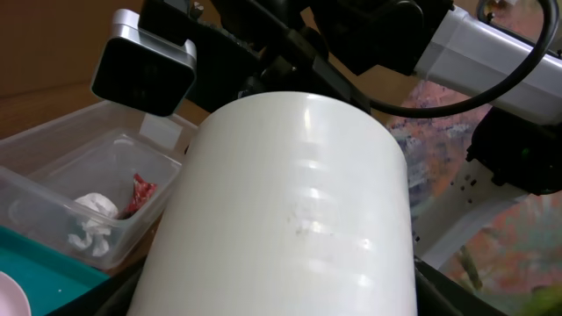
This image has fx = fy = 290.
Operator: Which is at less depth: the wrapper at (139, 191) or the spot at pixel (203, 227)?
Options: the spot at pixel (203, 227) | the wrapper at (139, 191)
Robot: the spot at pixel (203, 227)
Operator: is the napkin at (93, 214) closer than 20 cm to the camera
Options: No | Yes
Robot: No
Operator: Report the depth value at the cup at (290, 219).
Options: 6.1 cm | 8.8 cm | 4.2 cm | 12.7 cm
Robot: 6.1 cm
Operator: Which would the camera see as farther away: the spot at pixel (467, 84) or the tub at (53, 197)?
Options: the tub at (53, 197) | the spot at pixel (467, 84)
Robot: the tub at (53, 197)
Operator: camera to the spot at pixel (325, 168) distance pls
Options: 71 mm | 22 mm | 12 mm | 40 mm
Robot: 71 mm
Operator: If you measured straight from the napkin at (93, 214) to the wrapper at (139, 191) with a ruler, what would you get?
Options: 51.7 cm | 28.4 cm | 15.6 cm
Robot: 15.6 cm
